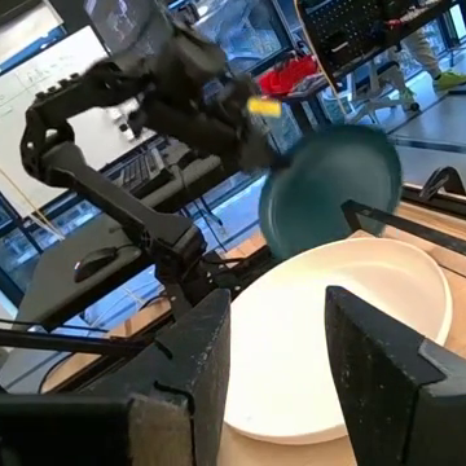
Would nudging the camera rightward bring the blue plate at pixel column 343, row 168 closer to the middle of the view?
Yes
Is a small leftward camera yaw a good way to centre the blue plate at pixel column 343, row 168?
No
